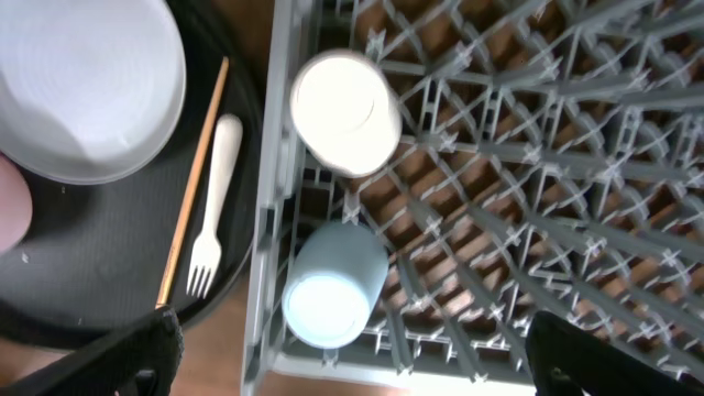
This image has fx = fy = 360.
Tell me the width of the cup seen at column 338, row 271 in the real world. Use m. No need to be exact. Just the number. 0.06
For this image, determine the depth of the cup seen at column 338, row 271. Use m. No need to be exact. Just the number. 0.22
Give me a length estimate for the cup seen at column 338, row 271. Use m. No need to be exact. Just the number. 0.10
